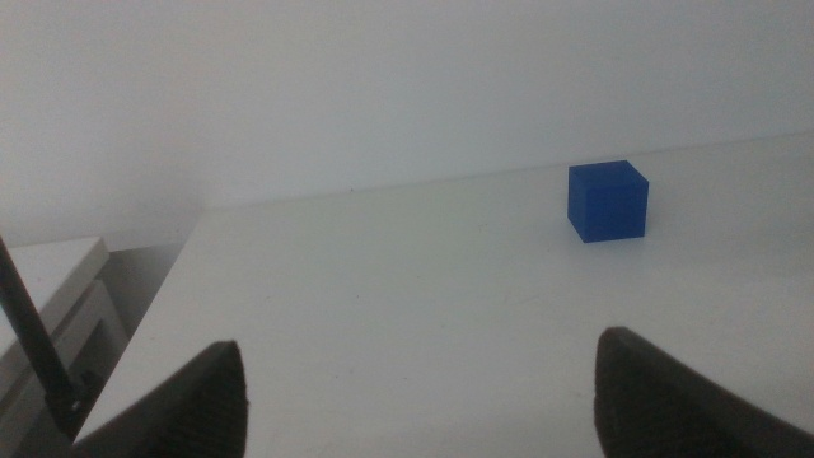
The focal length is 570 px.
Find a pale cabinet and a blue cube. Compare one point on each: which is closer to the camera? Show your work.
Pale cabinet: at (51, 305), depth ~ 52.8 cm
Blue cube: at (607, 201), depth ~ 47.6 cm
Compare the depths: 47.6 < 52.8
Closer to the camera: blue cube
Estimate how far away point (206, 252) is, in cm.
57.9
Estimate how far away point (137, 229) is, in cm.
67.6
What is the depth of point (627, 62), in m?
0.61
